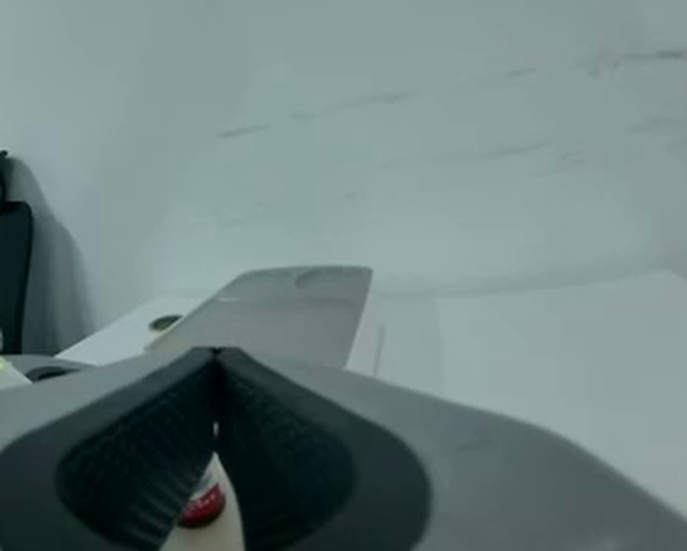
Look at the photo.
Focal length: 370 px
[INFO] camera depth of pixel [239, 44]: 21 inches
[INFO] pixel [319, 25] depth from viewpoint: 20 inches
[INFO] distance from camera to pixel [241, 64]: 21 inches
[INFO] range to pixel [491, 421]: 3 inches
